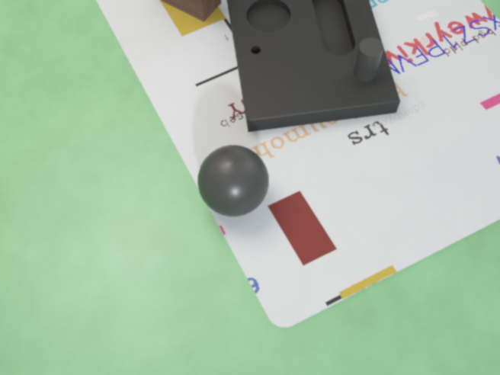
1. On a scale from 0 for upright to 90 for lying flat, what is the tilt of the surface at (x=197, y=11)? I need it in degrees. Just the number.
0
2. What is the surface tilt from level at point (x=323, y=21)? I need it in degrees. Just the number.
0
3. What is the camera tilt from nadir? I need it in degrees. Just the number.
28
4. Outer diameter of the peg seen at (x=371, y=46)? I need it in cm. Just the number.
2.0
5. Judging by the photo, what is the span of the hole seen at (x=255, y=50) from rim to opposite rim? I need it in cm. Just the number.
0.9
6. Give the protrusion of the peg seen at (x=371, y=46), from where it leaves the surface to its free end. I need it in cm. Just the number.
3.3
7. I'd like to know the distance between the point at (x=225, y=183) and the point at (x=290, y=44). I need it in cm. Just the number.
17.4
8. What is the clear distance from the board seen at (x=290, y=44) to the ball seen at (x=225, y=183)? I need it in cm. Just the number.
3.8
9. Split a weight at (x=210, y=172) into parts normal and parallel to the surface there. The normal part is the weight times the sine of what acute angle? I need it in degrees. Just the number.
53
